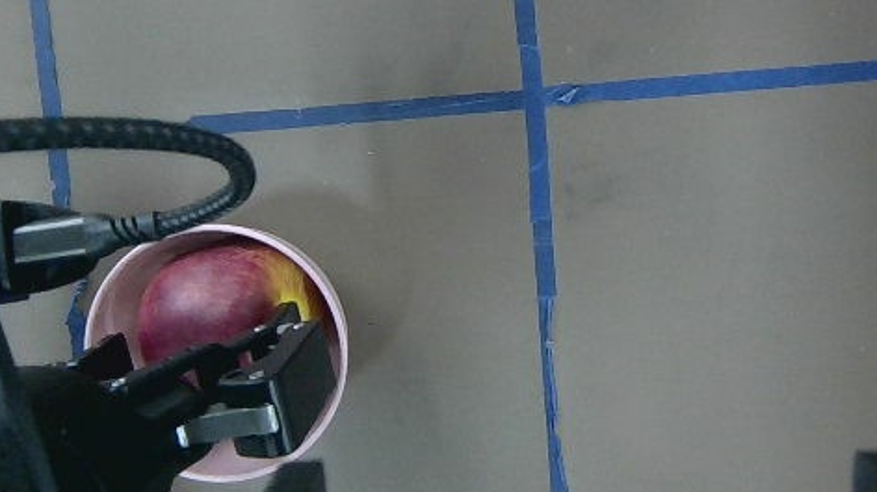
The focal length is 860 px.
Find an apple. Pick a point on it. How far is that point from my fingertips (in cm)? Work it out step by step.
Where the fingertips would meet: pixel (584, 476), depth ≈ 16.0 cm
Apple: pixel (225, 288), depth ≈ 37.0 cm
Ahead = object depth - fingertip depth = 37.0 - 16.0 = 21.0 cm
Right of the fingertips ≈ -13.8 cm
Down from the fingertips ≈ -0.5 cm
Distance = sqrt(ahead^2 + right^2 + down^2) = sqrt(21.0^2 + (-13.8)^2 + (-0.5)^2) = 25.1 cm
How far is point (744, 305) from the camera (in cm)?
43.5
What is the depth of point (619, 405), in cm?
44.1
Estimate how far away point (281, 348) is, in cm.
29.4
